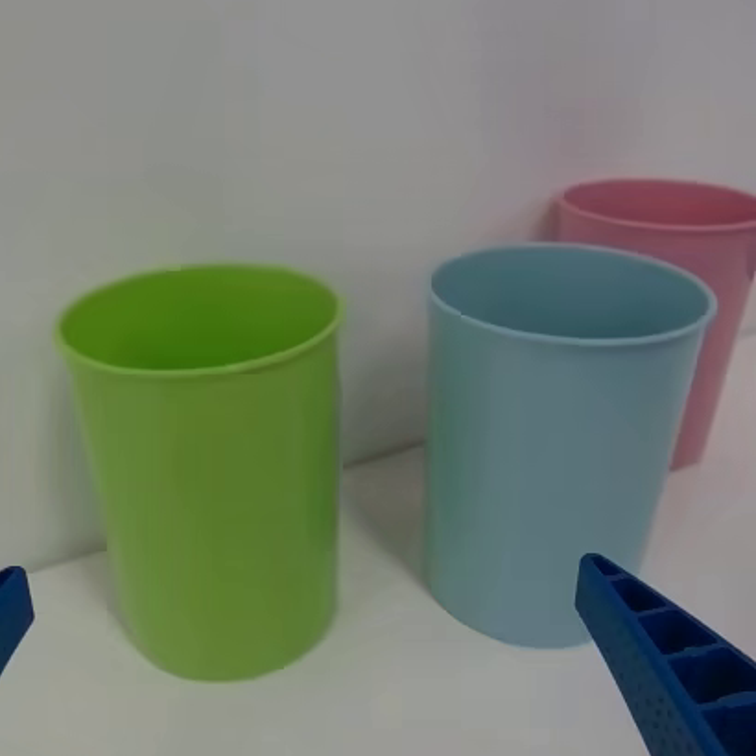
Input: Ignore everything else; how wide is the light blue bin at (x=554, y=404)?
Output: 5.7 inches
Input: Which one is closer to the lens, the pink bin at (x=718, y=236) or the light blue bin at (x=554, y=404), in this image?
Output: The light blue bin
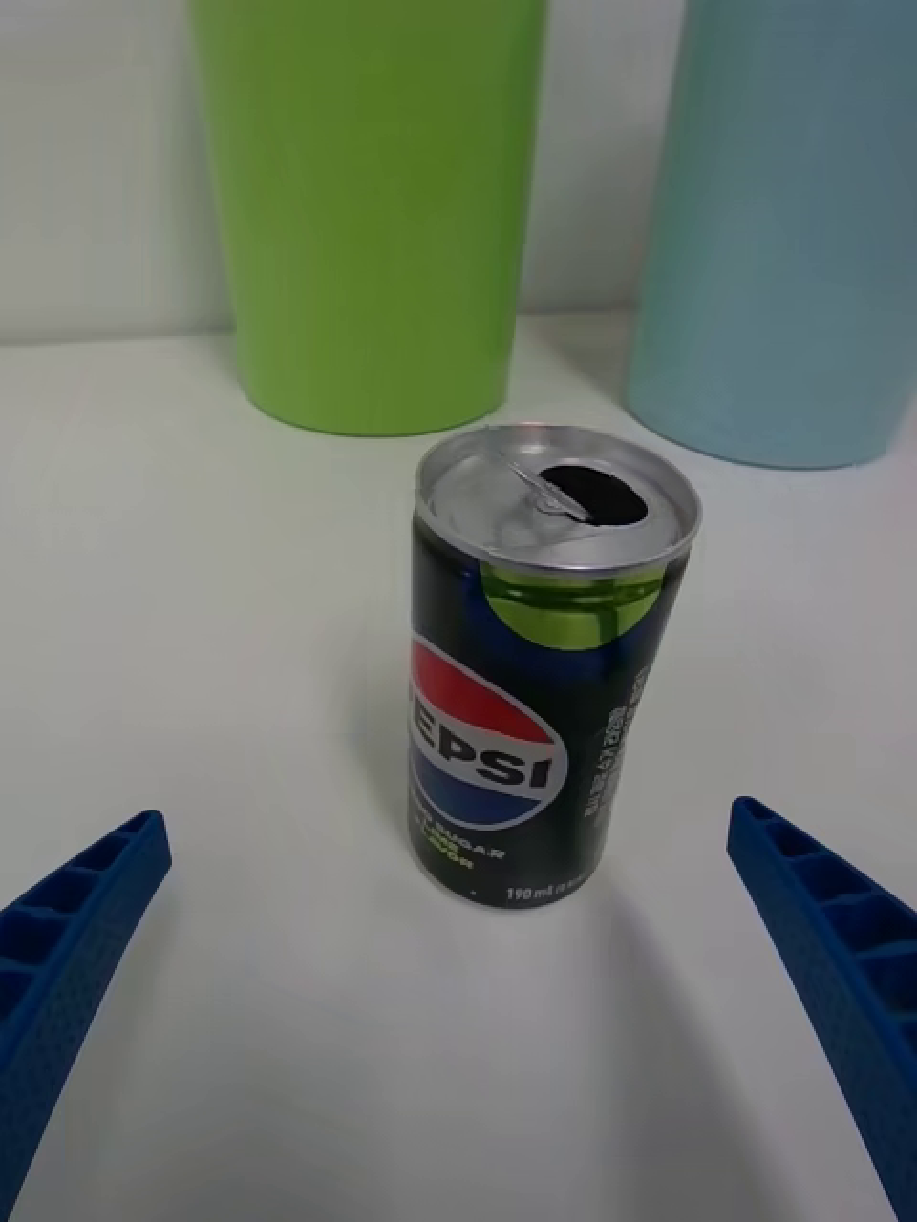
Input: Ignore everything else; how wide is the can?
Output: 1.8 inches
